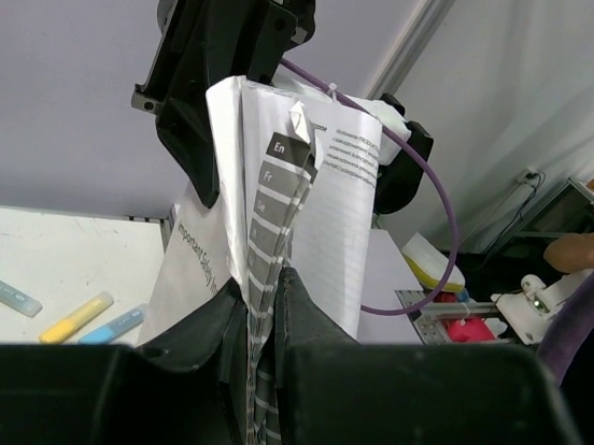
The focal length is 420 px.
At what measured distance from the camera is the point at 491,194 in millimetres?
2372

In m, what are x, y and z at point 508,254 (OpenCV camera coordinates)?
(1.479, 0.223, 2.992)

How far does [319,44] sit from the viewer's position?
0.695 metres

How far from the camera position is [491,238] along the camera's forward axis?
2.798 metres

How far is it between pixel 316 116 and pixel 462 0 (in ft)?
2.562

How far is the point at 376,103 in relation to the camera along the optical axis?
1.644ft

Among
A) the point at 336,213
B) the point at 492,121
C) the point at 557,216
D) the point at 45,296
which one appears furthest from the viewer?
the point at 557,216

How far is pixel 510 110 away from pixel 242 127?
3.934 feet

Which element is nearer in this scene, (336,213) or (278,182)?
(278,182)

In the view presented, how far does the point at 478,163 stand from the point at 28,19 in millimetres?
1161

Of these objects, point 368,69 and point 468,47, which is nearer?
point 368,69

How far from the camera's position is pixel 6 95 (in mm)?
604

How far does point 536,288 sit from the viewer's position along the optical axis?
103.6 centimetres

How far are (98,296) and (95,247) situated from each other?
11.1cm

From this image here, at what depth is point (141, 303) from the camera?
66.6 centimetres

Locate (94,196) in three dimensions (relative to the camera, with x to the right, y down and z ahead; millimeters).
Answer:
(-382, -50, 780)

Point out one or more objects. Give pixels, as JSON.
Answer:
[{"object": "booklet", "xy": [301, 203]}]

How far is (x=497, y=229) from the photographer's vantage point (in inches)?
107.55
